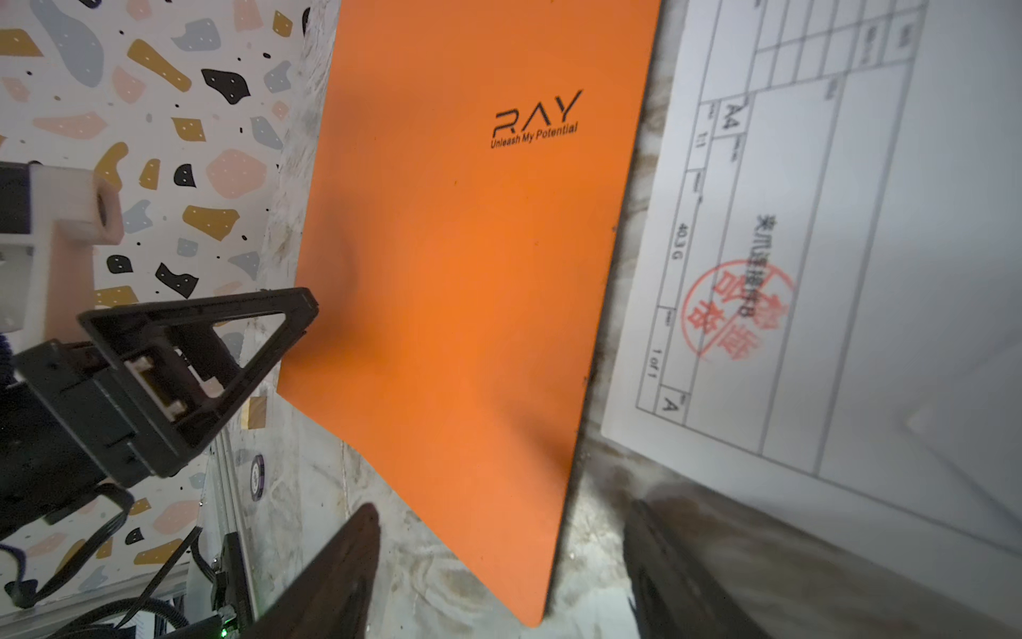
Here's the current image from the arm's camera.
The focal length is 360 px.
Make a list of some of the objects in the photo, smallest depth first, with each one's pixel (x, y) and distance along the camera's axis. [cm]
white paper sheet: [832, 242], 7.2 cm
orange notebook: [473, 157], 15.2 cm

